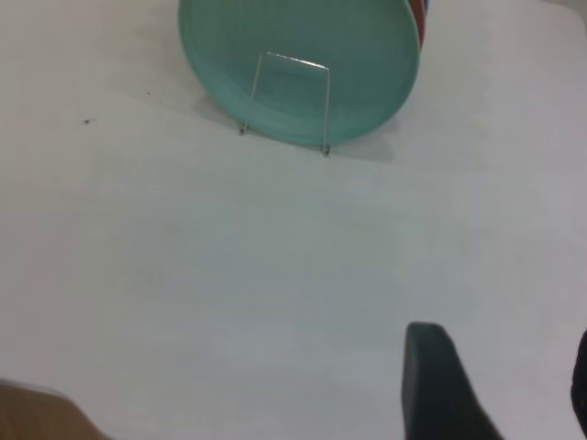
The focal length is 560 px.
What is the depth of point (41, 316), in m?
0.430
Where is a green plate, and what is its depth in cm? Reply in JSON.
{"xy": [304, 37], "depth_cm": 50.6}
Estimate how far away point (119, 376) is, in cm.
41.2
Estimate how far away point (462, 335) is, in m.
0.456
